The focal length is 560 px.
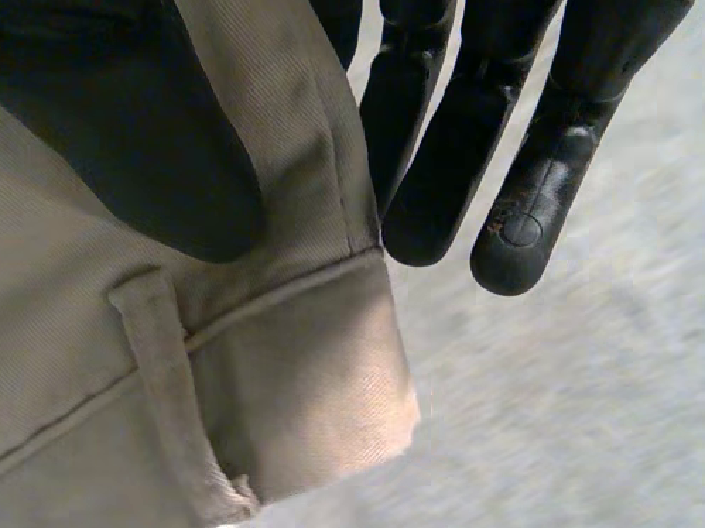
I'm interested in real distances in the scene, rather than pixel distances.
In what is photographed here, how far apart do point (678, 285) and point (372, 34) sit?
1.611 ft

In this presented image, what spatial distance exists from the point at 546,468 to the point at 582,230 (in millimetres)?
280

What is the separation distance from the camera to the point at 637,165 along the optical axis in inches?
25.87

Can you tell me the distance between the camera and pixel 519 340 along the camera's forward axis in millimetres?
667

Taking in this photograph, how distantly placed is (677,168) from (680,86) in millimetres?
97

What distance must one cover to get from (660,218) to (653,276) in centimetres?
6.7

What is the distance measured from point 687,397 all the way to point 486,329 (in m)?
0.226

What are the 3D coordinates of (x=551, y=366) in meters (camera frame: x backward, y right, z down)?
(-0.655, 0.233, 0.120)

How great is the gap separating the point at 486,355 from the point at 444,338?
2.13 inches

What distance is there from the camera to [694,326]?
0.624 metres

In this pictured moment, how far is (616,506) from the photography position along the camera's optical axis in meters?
0.621

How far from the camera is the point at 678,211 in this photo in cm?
64.1

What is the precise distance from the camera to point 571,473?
636 millimetres

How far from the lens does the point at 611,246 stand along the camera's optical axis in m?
0.654

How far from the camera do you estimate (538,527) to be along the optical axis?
63.8 centimetres

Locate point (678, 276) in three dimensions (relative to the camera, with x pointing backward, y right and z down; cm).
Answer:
(-63.3, 36.7, 1.4)

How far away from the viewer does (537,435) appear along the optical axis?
649 millimetres

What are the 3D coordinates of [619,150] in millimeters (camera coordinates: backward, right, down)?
(-663, 313, -133)
